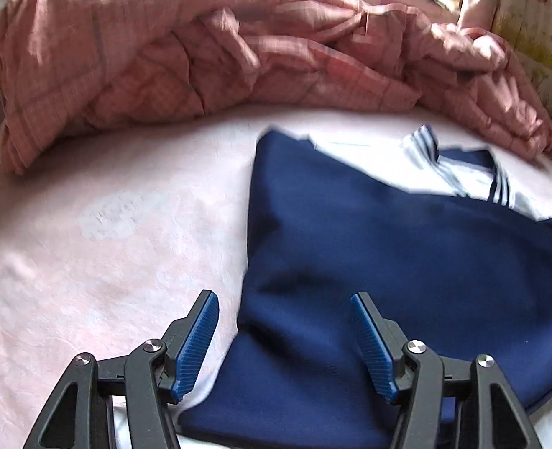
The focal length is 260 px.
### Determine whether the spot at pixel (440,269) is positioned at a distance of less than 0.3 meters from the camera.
yes

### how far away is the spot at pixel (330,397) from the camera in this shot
From where the picture was taken, the spot at pixel (330,397) is about 0.099 meters away.

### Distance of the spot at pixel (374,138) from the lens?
From the lens, the spot at pixel (374,138) is about 0.307 meters away.

